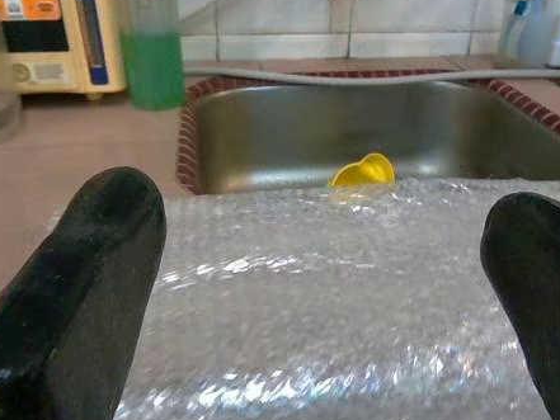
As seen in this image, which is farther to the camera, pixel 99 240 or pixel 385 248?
pixel 385 248

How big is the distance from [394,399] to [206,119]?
0.45 metres

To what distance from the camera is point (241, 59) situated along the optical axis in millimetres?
713

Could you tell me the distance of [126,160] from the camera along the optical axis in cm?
45.5

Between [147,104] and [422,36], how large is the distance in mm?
424

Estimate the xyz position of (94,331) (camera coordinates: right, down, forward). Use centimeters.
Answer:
(-2.5, 1.6, 6.9)

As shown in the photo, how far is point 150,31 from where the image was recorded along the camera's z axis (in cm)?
50.6

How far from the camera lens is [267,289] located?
0.28 metres

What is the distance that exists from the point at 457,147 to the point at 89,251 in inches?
27.43

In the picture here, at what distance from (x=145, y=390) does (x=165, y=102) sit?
1.247 feet

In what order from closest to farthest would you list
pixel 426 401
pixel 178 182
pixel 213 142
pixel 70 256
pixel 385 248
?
pixel 70 256 → pixel 426 401 → pixel 385 248 → pixel 178 182 → pixel 213 142

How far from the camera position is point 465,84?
67.2cm

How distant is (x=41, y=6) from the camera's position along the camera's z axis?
1.590 feet

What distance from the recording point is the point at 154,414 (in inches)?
8.93

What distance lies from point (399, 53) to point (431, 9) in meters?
0.08

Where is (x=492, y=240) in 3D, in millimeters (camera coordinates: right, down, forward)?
(42, 6, 102)

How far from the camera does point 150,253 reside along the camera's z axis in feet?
0.31

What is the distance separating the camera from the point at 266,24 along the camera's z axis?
69.4cm

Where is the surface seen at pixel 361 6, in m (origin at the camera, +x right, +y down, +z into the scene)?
(0.114, -0.286, 0.702)

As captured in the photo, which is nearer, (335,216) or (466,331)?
(466,331)

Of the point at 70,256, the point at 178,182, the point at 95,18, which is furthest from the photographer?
the point at 95,18

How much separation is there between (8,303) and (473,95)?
688 mm

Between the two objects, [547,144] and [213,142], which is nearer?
[547,144]
